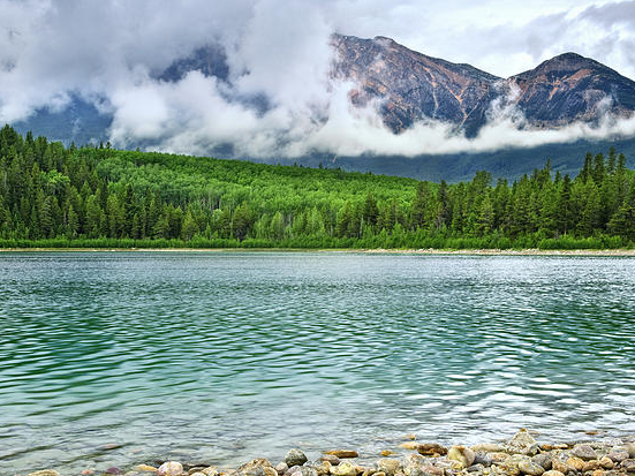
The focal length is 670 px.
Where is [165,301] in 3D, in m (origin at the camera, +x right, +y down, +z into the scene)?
(-12.96, 5.42, 56.23)

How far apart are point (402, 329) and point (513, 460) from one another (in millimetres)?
25884

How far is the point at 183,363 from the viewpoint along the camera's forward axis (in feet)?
90.5

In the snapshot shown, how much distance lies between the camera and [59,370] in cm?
2544

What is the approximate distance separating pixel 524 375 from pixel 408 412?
8003 millimetres

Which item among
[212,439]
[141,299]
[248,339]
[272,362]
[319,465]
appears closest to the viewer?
[319,465]

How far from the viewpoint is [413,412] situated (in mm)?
20128

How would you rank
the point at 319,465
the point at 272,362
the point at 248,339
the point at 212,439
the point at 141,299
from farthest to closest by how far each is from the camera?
1. the point at 141,299
2. the point at 248,339
3. the point at 272,362
4. the point at 212,439
5. the point at 319,465

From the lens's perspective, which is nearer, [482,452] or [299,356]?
[482,452]

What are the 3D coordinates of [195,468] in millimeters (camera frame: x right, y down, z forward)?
(-2547, 4819, 13634)

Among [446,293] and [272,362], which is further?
[446,293]

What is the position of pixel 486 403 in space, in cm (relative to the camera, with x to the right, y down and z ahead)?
(528, 523, 2139)

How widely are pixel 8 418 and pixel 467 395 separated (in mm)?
14342

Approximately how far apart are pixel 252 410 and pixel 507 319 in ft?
94.8

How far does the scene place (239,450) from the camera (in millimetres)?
15715

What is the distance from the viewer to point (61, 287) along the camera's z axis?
7004 centimetres

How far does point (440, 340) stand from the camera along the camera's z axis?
35.5m

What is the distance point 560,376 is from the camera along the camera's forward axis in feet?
86.0

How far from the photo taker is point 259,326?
40.2 meters

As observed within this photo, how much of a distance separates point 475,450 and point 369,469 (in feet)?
9.84

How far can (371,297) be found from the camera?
2450 inches

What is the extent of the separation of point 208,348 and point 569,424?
17.7 metres

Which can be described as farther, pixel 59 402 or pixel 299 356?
pixel 299 356
